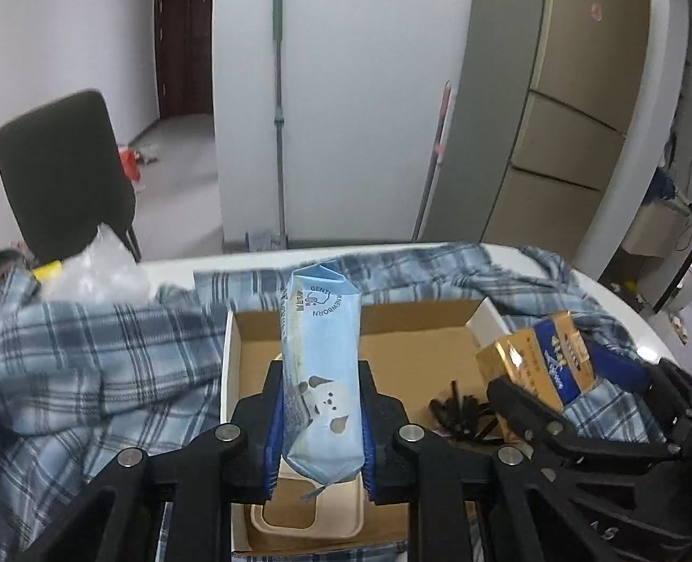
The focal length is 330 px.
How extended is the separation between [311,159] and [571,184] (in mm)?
1001

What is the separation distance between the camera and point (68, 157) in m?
0.577

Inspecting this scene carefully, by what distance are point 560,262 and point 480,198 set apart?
0.708 meters

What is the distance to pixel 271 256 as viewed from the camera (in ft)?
1.243

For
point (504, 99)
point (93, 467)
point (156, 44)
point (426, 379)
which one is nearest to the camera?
point (93, 467)

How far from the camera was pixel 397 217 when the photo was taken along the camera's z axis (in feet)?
4.920

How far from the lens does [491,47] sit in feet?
2.720

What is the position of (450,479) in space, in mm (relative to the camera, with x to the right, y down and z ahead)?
(23, 42, 58)

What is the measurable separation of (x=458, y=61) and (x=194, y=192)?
1744 mm

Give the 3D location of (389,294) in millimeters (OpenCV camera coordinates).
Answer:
(45, 14, 332)

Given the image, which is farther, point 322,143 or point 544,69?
point 322,143

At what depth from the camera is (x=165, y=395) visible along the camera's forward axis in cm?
21.3

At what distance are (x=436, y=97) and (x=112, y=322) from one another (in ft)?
4.350

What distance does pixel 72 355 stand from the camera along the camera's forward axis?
17.3cm

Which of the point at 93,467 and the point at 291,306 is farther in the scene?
the point at 93,467

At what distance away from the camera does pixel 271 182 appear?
1.292m

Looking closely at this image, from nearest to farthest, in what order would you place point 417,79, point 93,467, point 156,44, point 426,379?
point 93,467 < point 426,379 < point 417,79 < point 156,44

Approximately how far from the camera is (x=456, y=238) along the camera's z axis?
1259 millimetres

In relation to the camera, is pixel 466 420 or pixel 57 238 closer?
pixel 466 420

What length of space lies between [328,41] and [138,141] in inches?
107.14

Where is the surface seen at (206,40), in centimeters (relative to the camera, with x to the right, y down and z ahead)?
(-145.2, -265.2, 260.8)

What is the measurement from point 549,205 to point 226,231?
1.344m

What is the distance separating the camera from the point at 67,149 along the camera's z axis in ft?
1.841
